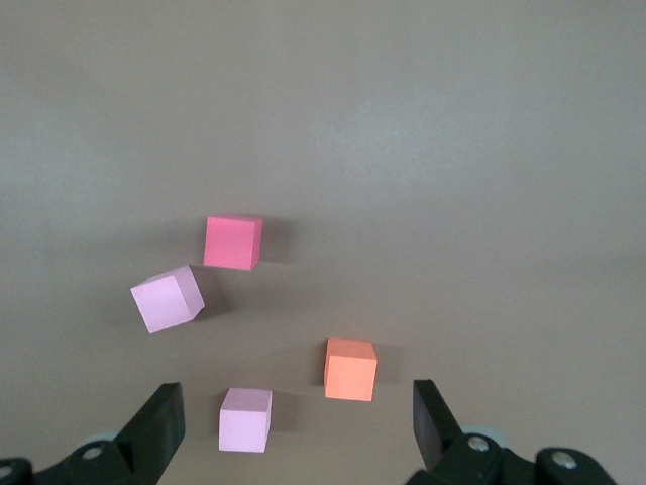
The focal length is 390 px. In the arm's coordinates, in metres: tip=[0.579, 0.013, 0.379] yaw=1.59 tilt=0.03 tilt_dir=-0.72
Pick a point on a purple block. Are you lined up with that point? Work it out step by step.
Purple block: at (245, 411)
Where the gripper would land: (320, 249)
Offset right in the image: about -0.100 m
Offset up in the image: about -0.209 m
Image right, in the arm's axes = (cos(yaw), sin(yaw)) = (cos(1.59), sin(1.59)) = (-0.019, 1.000)
Image up, in the arm's axes = (-sin(yaw), cos(yaw)) = (-1.000, -0.019)
Move = offset right * image right + offset up * image up = -0.100 * (-0.019, 1.000) + (-0.209) * (-1.000, -0.019) = (0.211, -0.096) m
Target = tip + move = (0.579, 0.013) + (0.211, -0.096) = (0.790, -0.083) m
Distance to move = sqrt(0.211^2 + (-0.096)^2) = 0.232 m
Lined up (within 0.02 m)? 0.232 >= 0.02, so no
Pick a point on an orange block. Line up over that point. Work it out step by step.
Orange block: at (350, 359)
Where the gripper would land: (320, 249)
Offset right in the image: about 0.039 m
Offset up in the image: about -0.137 m
Image right, in the arm's axes = (cos(yaw), sin(yaw)) = (cos(1.59), sin(1.59)) = (-0.019, 1.000)
Image up, in the arm's axes = (-sin(yaw), cos(yaw)) = (-1.000, -0.019)
Move = offset right * image right + offset up * image up = 0.039 * (-0.019, 1.000) + (-0.137) * (-1.000, -0.019) = (0.136, 0.042) m
Target = tip + move = (0.579, 0.013) + (0.136, 0.042) = (0.715, 0.055) m
Distance to move = sqrt(0.136^2 + 0.042^2) = 0.142 m
Lined up to begin with (within 0.02 m)? 0.142 >= 0.02, so no
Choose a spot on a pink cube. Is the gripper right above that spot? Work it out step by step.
Pink cube: at (169, 300)
Where the gripper would land: (320, 249)
Offset right in the image: about -0.189 m
Offset up in the image: about -0.054 m
Image right, in the arm's axes = (cos(yaw), sin(yaw)) = (cos(1.59), sin(1.59)) = (-0.019, 1.000)
Image up, in the arm's axes = (-sin(yaw), cos(yaw)) = (-1.000, -0.019)
Move = offset right * image right + offset up * image up = -0.189 * (-0.019, 1.000) + (-0.054) * (-1.000, -0.019) = (0.058, -0.188) m
Target = tip + move = (0.579, 0.013) + (0.058, -0.188) = (0.637, -0.175) m
Distance to move = sqrt(0.058^2 + (-0.188)^2) = 0.197 m
Lined up (within 0.02 m)? 0.197 >= 0.02, so no
